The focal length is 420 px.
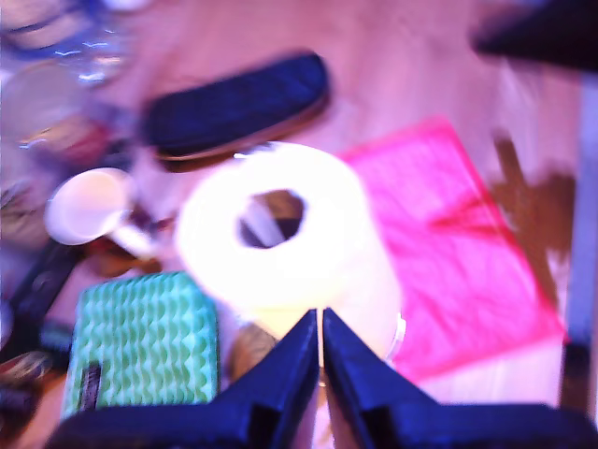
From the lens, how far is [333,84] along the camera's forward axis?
1.750ft

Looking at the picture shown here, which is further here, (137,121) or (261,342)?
(137,121)

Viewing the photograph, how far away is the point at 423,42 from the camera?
537 millimetres

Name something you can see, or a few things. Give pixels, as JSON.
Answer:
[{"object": "roll", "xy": [270, 224]}]

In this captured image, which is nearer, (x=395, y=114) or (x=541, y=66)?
(x=541, y=66)

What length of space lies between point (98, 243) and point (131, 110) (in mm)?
180

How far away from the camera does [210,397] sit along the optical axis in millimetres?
370

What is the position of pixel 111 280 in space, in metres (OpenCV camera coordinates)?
(-0.216, 0.056, 0.474)

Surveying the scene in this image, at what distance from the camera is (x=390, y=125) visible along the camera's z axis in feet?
1.629

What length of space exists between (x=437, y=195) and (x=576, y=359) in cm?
19.5

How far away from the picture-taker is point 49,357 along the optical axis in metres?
0.403

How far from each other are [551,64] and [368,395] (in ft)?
0.878

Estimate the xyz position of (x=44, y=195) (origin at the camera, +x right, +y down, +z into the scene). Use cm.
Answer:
(-26.2, -3.4, 42.7)

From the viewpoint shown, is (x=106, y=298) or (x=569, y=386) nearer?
(x=569, y=386)

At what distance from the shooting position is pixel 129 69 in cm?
60.2

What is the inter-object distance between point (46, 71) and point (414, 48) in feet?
1.395

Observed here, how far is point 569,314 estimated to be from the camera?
1.267 ft

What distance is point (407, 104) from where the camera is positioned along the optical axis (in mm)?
504
